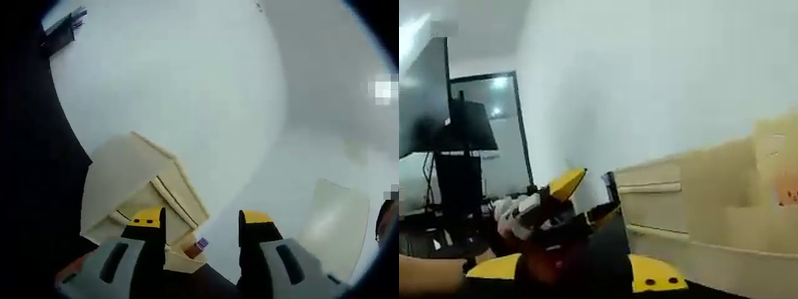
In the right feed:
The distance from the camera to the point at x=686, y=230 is 22.6 cm.
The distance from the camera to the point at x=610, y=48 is 77.1 cm.
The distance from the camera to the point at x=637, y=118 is 71.0 cm.
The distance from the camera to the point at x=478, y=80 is 241.4 cm.
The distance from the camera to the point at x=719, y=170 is 24.5 cm.
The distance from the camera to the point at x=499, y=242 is 28.2 cm.
